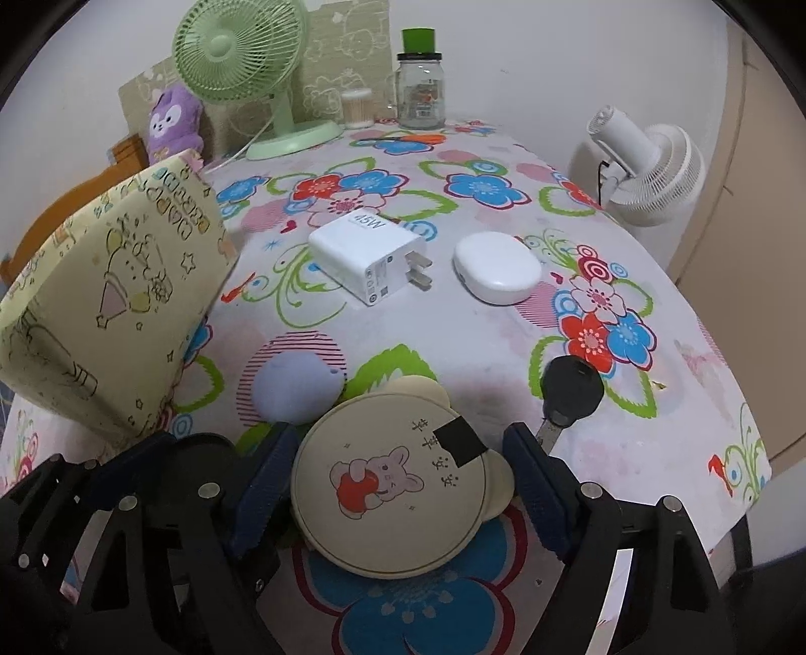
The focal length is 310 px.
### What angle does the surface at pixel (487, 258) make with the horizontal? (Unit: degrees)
4 deg

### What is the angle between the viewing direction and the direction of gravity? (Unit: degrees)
41 deg

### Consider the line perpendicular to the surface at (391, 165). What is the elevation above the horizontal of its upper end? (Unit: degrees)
90 deg

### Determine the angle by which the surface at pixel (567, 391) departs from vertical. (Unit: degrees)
82 deg

